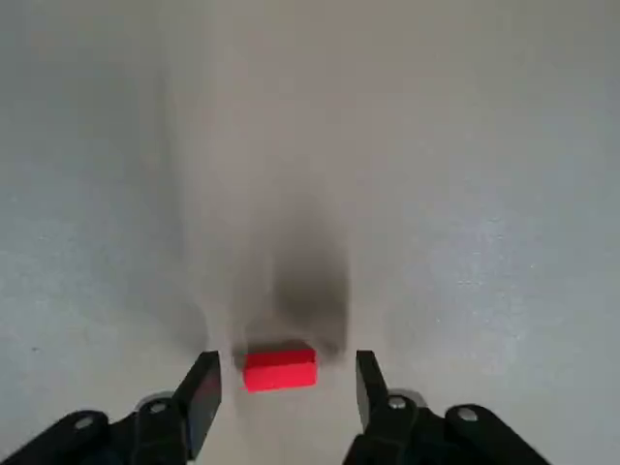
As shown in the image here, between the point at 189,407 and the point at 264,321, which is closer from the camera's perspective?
the point at 189,407

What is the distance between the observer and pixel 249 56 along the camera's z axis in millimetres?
143

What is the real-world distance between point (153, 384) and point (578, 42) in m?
0.222

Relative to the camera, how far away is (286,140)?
0.488 feet

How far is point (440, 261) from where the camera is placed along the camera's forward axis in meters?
0.155

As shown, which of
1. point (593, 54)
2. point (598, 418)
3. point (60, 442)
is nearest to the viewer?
point (60, 442)

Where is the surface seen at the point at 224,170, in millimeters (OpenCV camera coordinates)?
(-35, -26, 152)

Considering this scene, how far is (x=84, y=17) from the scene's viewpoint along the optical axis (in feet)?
0.463

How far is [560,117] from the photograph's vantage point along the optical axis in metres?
0.143

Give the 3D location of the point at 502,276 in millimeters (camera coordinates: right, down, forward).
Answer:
(80, 18, 155)

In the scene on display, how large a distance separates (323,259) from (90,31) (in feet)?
0.414

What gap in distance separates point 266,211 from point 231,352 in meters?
0.065

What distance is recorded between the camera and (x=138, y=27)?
0.464 feet

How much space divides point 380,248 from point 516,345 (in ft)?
0.242

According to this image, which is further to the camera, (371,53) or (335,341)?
(335,341)

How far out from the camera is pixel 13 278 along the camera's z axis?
16.1 centimetres

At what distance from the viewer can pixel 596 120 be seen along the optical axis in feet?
0.468

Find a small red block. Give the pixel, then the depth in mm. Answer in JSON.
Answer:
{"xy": [281, 369], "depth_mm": 160}
